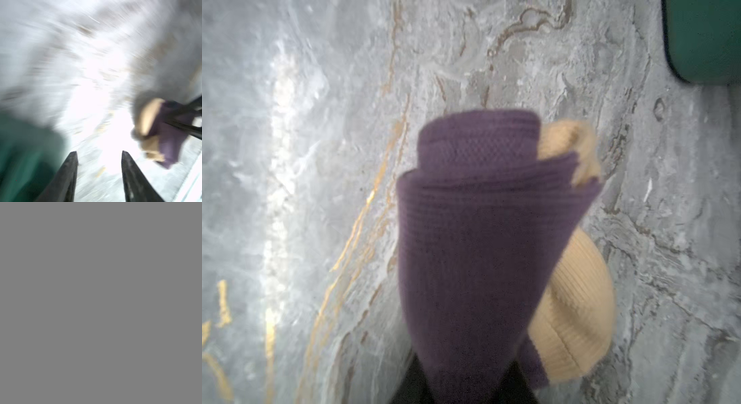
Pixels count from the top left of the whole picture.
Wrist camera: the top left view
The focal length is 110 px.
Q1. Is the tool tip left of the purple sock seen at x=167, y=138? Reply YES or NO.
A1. YES

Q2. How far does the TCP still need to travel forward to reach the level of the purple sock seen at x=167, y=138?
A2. around 3.1 in

